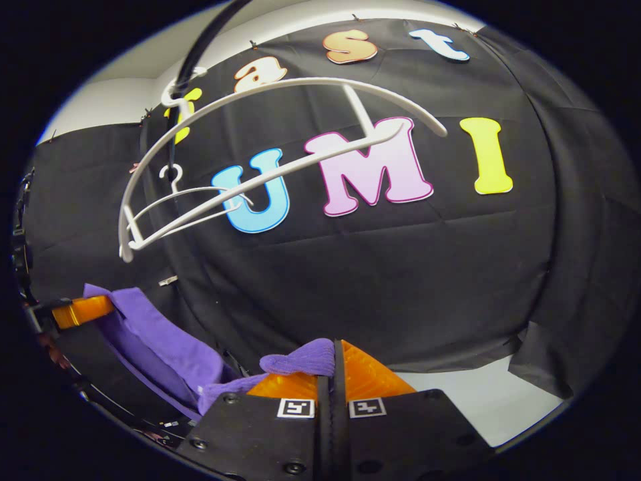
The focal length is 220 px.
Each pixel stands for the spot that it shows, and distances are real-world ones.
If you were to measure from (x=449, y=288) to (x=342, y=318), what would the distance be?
1.466 feet

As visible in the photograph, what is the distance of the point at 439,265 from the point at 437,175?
33.8cm

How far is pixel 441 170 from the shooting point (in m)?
0.54

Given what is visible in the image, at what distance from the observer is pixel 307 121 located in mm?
607

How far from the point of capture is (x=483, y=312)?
0.66 meters

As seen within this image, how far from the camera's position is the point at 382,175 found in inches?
23.63

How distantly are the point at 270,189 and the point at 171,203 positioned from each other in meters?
0.58

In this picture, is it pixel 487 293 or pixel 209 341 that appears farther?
pixel 209 341

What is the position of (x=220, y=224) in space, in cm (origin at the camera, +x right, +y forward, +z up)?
(-41.5, 82.1, 7.6)

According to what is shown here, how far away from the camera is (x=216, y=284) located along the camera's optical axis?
954 millimetres

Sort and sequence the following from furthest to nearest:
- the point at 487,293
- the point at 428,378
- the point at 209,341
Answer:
1. the point at 209,341
2. the point at 428,378
3. the point at 487,293

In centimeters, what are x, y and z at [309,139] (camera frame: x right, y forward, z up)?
(-3.9, 62.6, 37.0)

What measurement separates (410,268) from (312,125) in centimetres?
63.0

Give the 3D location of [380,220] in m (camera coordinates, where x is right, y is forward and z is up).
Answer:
(0.188, 0.647, 0.070)

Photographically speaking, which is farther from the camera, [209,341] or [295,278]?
[209,341]

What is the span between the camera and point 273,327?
985 millimetres

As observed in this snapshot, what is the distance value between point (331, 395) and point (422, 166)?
658 millimetres

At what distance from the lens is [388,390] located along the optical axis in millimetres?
70

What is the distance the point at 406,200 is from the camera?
0.60 meters

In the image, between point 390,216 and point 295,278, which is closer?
point 390,216

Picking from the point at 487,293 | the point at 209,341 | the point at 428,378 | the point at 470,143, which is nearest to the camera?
the point at 470,143

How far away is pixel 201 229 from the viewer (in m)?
0.86

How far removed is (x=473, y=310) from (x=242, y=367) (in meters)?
1.39
